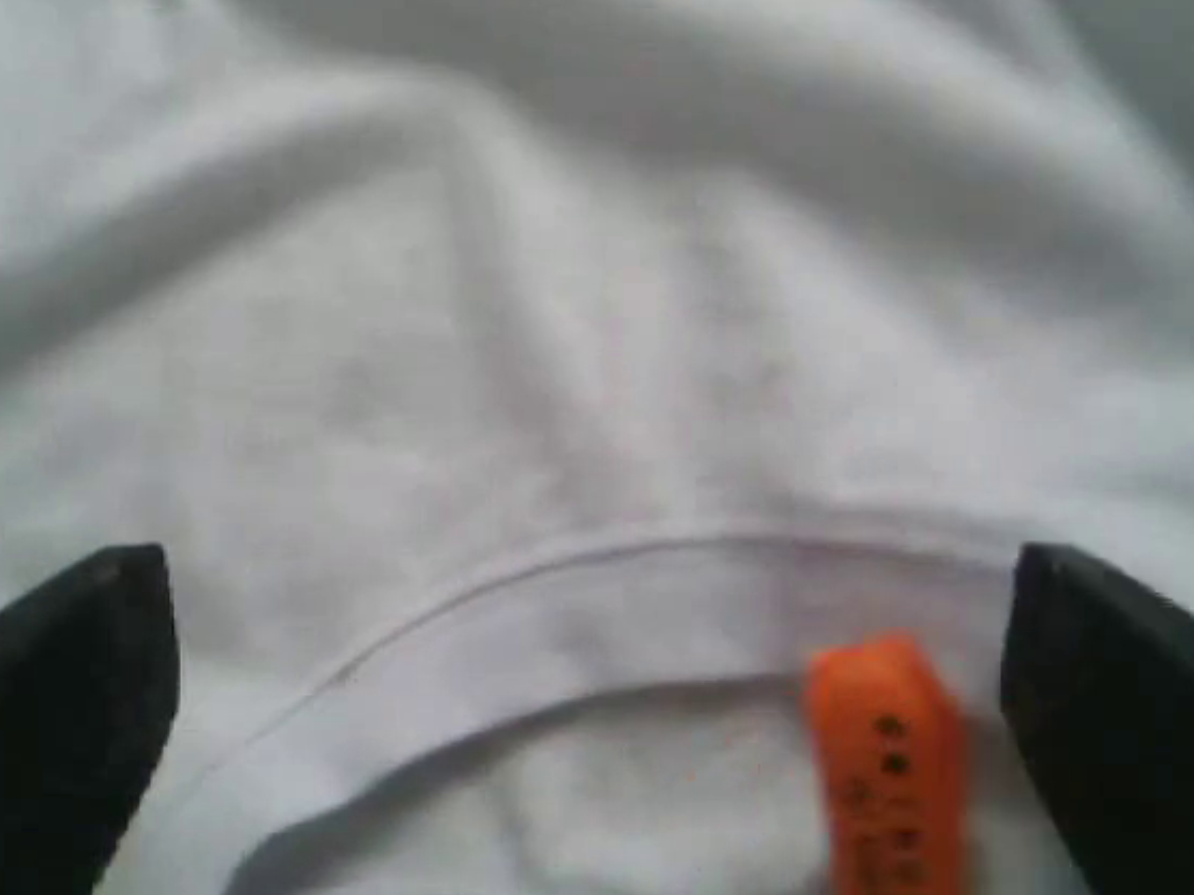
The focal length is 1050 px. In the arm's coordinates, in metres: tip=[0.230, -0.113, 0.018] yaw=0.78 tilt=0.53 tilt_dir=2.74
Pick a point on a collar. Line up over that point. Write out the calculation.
Collar: pixel (610, 582)
Going straight down, the gripper lands at: (650, 587)
Error right in the image ≈ -0.006 m
Error up in the image ≈ 0.000 m
Image right, in the arm's axes = (cos(yaw), sin(yaw)) = (cos(0.78), sin(0.78)) = (0.711, 0.703)
Image up, in the arm's axes = (-sin(yaw), cos(yaw)) = (-0.703, 0.711)
Move = error right · image right + error up · image up = -0.006 · (0.711, 0.703) + 0.000 · (-0.703, 0.711) = (-0.004, -0.004) m
Target = tip + move = (0.230, -0.113) + (-0.004, -0.004) = (0.226, -0.117) m
Distance to move = √((-0.004)² + (-0.004)²) = 0.006 m
Lined up before moving (within 0.02 m)? 0.006 < 0.02, so yes
